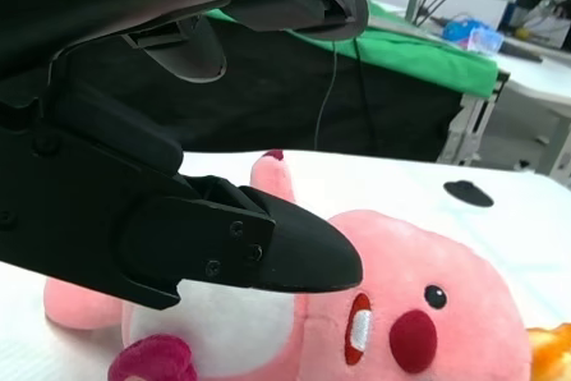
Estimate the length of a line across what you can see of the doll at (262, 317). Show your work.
Real size: about 23.6 cm
Edge pixels: (49, 317), (520, 317)
Size in pixels = 520 - 49 = 471 px
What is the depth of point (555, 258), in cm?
48.8
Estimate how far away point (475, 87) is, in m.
0.956
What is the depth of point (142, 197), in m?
0.098
